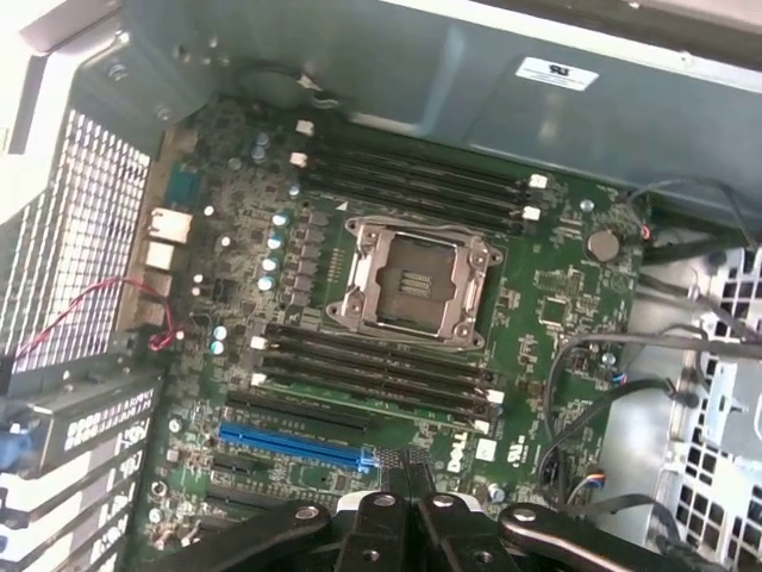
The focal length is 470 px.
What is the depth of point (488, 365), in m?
0.31
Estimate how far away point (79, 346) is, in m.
0.23
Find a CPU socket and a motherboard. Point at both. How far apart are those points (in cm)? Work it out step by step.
CPU socket: at (417, 277), depth ≈ 30.4 cm
Motherboard: at (382, 288), depth ≈ 30.2 cm
Gap across the image ≈ 2.4 cm
Depth gap = 30.4 - 30.2 = 0.2 cm
Straight-line distance = √(gap across the image² + depth gap²) = √(2.4² + 0.2²) = 2.4 cm
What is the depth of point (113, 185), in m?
0.23
